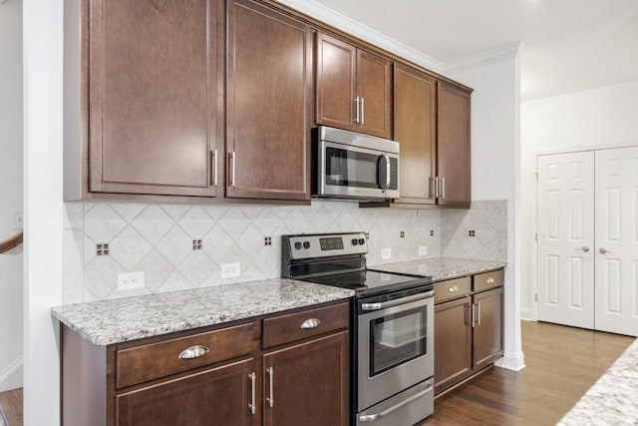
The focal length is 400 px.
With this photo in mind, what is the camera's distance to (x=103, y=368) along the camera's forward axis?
4.43 ft

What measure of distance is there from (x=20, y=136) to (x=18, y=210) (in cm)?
58

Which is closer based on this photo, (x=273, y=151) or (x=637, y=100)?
(x=273, y=151)

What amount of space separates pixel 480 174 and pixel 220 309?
9.44 feet

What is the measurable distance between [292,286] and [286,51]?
134cm

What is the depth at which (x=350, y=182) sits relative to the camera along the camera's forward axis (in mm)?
2518

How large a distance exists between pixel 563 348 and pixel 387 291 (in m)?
2.76

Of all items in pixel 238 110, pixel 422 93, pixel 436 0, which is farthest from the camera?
pixel 422 93

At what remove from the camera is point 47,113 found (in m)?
1.74

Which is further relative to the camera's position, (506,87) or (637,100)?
(637,100)

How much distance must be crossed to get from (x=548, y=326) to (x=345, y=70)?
4.05 meters

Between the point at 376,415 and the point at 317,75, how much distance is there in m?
1.99

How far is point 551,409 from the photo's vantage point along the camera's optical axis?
2693 mm

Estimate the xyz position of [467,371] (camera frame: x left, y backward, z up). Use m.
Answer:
(-1.13, -3.03, -1.21)

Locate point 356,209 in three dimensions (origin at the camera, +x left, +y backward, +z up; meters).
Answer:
(-0.30, -3.13, 0.03)

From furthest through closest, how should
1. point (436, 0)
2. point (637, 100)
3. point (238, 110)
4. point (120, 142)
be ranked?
point (637, 100) → point (436, 0) → point (238, 110) → point (120, 142)

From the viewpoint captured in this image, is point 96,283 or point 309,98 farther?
point 309,98

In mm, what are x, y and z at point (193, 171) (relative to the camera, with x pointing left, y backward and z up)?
(588, -1860, 197)

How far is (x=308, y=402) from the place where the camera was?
6.33 feet

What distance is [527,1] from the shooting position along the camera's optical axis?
269cm

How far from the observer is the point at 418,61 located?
3691mm

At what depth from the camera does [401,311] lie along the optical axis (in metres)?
2.36

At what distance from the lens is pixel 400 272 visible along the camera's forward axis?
2.77m
